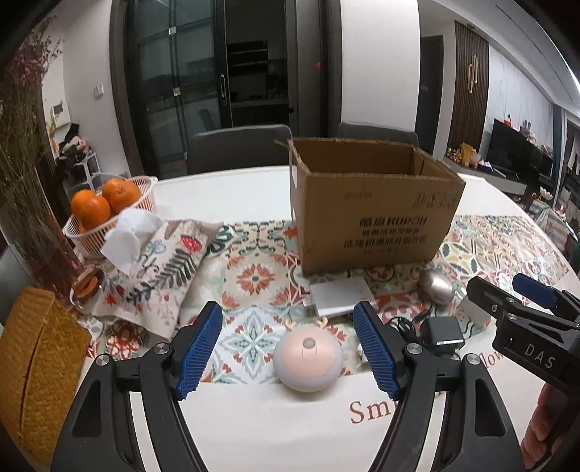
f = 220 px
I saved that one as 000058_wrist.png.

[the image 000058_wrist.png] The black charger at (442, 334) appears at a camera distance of 193mm.
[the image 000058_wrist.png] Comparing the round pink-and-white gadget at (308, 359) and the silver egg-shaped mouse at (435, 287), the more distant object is the silver egg-shaped mouse.
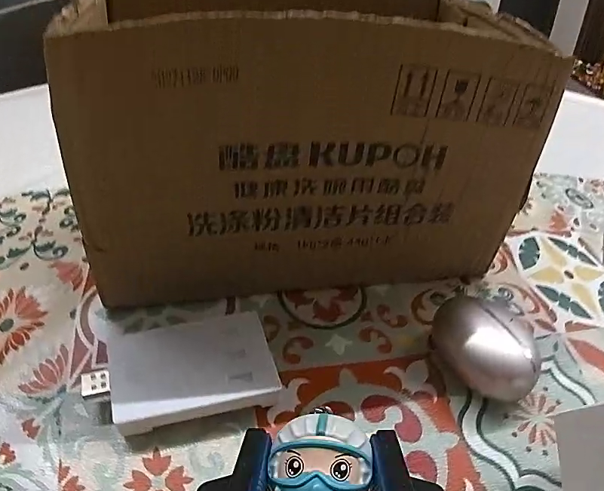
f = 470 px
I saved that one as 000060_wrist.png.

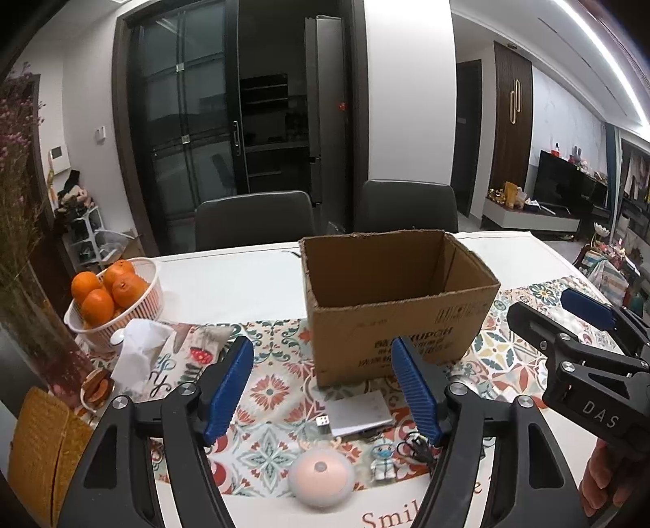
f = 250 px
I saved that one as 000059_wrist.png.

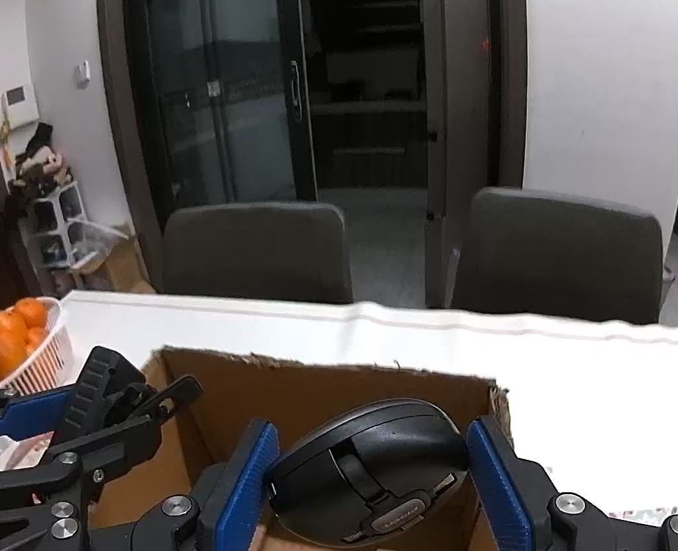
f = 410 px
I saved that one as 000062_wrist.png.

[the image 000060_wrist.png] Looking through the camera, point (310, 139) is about 189mm away.
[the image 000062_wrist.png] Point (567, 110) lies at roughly 1023mm from the camera.
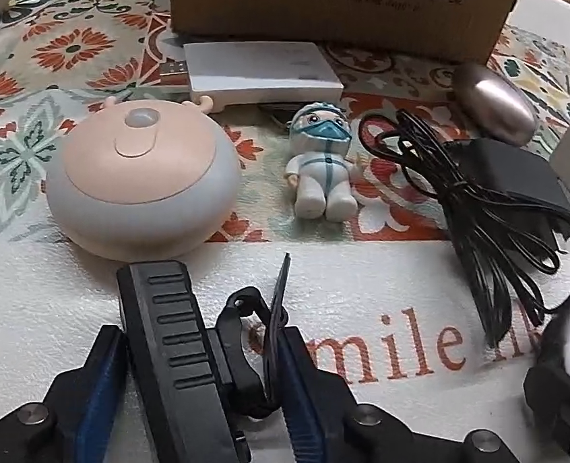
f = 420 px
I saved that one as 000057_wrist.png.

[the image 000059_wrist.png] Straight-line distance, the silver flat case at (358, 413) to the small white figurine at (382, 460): 69mm.
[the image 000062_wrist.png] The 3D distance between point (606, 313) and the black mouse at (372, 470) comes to 666mm.
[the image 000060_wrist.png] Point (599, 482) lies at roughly 138mm from the camera.
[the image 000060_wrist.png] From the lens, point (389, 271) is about 255mm away.
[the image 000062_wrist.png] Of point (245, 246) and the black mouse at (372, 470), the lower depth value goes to the black mouse at (372, 470).
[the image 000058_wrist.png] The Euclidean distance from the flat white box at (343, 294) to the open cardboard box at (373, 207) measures 110mm.
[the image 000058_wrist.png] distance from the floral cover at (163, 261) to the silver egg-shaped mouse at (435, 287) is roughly 359mm
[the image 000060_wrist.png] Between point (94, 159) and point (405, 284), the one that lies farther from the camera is point (405, 284).
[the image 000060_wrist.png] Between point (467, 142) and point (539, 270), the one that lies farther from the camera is point (539, 270).
